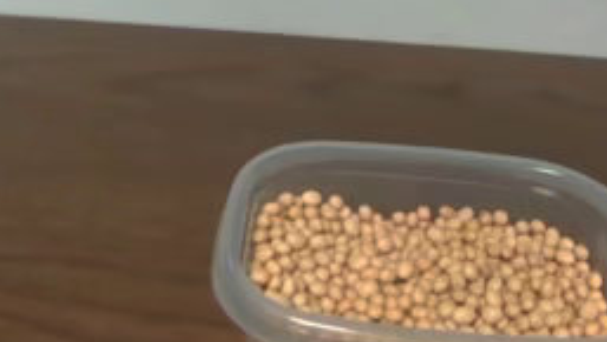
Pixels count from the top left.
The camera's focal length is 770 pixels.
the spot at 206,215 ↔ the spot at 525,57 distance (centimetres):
32
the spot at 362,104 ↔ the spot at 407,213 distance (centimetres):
20
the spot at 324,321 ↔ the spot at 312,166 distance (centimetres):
10
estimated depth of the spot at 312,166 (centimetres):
33
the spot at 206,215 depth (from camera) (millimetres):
412
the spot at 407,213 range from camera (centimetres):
34
